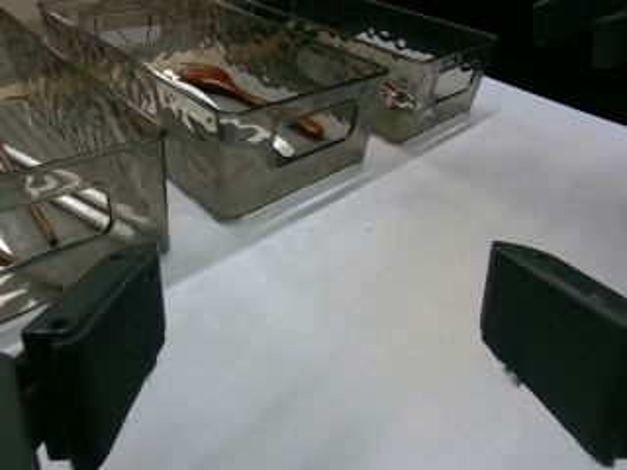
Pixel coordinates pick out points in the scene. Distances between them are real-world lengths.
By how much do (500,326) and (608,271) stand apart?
0.260m

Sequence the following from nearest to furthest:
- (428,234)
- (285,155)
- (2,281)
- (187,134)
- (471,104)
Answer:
(2,281)
(187,134)
(428,234)
(285,155)
(471,104)

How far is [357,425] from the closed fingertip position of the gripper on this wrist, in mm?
104

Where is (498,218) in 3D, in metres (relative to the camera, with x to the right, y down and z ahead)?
(0.138, -0.013, 0.326)

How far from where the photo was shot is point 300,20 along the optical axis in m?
0.408

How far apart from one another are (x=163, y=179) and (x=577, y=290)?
0.190 meters

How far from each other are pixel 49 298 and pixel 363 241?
18.2 centimetres

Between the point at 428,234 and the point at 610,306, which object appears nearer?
the point at 610,306

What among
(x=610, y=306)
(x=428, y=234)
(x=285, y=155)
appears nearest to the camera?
(x=610, y=306)

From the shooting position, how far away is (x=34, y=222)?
0.799ft

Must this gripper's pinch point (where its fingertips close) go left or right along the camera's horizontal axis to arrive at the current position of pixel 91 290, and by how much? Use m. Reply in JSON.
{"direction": "left", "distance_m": 0.042}

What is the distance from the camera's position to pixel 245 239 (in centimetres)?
26.6

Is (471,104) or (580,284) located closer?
(580,284)

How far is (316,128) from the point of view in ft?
1.232

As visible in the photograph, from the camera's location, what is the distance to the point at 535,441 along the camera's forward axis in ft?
0.633

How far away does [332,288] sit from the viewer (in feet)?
0.803

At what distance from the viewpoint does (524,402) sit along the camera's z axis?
20.7 centimetres

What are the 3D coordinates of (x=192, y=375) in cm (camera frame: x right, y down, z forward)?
(-5.5, 6.4, 19.0)

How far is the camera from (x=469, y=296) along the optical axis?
25.6cm

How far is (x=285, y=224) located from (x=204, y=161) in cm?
6.6

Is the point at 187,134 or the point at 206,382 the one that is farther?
the point at 187,134

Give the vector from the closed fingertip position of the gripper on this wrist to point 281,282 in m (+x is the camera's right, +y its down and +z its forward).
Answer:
(-0.022, 0.020, 0.128)

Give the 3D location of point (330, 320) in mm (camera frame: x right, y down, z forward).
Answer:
(8, 45, 227)

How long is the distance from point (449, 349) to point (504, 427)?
43mm

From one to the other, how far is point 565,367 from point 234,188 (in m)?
0.210

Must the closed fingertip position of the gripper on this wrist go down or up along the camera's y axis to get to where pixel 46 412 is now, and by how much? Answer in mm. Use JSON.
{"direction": "down", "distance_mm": 19}

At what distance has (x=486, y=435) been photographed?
0.627ft
